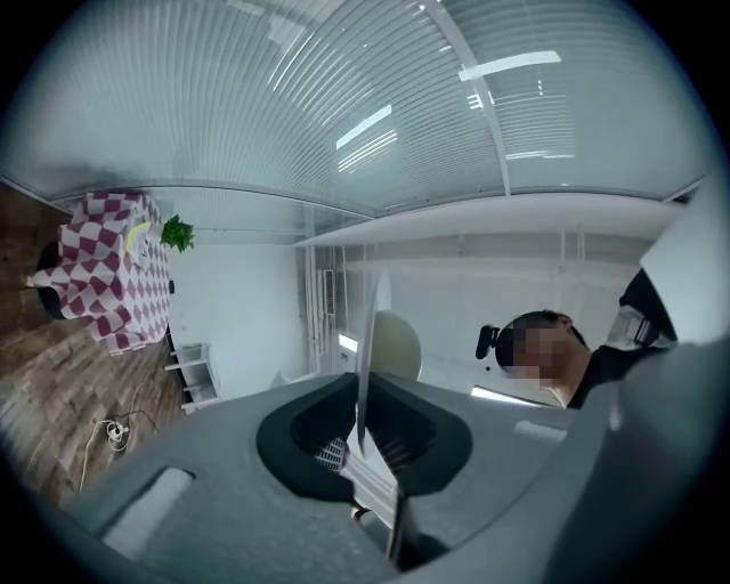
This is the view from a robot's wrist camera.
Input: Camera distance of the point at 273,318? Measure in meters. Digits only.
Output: 3.25
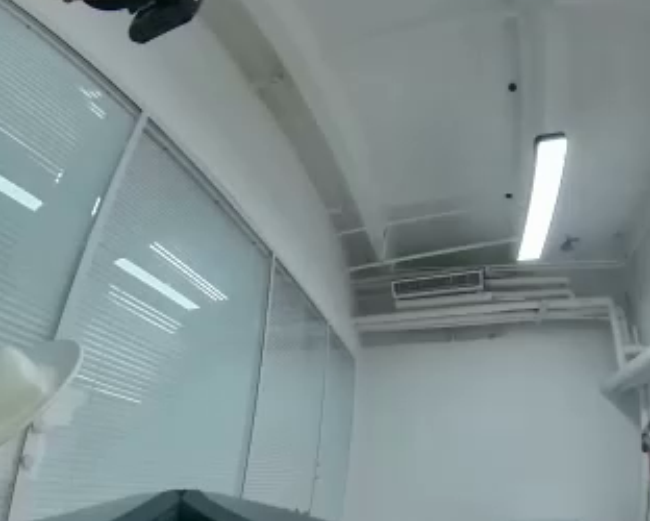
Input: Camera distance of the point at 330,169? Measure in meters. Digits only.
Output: 2.91
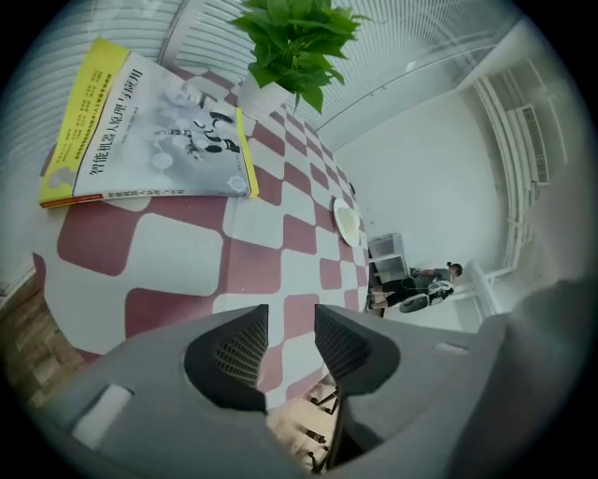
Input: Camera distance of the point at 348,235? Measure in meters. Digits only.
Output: 0.37
